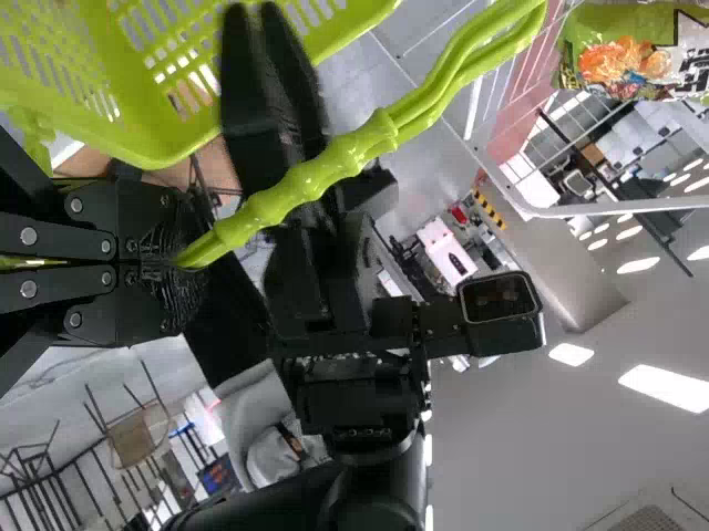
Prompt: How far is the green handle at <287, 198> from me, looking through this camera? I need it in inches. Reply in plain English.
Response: 6.6 in, roughly.

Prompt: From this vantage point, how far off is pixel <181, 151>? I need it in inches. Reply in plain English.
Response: I'd estimate 13.0 in.

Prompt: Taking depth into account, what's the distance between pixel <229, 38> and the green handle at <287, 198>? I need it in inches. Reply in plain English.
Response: ~2.8 in

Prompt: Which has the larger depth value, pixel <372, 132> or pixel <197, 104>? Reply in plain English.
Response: Pixel <197, 104>, by depth.

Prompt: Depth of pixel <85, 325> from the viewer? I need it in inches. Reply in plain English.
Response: Roughly 5.9 in.

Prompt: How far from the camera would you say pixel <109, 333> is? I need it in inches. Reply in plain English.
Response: About 6.2 in from the camera.

